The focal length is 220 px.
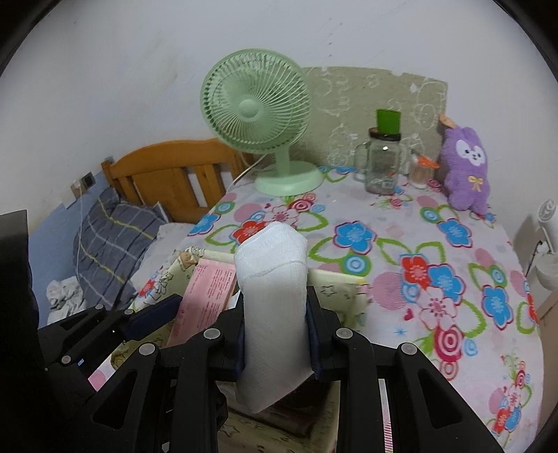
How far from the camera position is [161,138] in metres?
0.686

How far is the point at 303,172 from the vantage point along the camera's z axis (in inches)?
20.03

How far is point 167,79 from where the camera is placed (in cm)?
50.8

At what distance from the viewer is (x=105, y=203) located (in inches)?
34.27

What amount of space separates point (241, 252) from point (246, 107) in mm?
303

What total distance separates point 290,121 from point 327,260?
24.5cm

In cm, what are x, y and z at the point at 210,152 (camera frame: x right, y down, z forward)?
(-21.6, -28.0, 63.3)

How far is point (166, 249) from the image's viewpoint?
0.529m

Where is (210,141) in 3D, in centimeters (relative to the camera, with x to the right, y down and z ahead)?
(-21.2, -30.7, 60.6)

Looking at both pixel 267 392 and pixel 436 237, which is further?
pixel 436 237

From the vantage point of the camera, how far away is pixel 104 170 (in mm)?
892

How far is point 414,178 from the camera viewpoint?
438 millimetres

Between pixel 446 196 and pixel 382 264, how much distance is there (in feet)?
1.018

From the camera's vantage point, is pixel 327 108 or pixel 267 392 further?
pixel 327 108

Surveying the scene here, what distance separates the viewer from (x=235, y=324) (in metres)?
0.087

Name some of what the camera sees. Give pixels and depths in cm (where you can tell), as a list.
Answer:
- green cap (389, 122): 33.1 cm
- floral tablecloth (419, 279): 25.9 cm
- purple plush toy (466, 171)
- green desk fan (258, 115): 32.5 cm
- box (335, 289): 18.2 cm
- pink pack (206, 296): 15.3 cm

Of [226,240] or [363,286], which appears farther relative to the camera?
[226,240]

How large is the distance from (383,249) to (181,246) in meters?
0.367
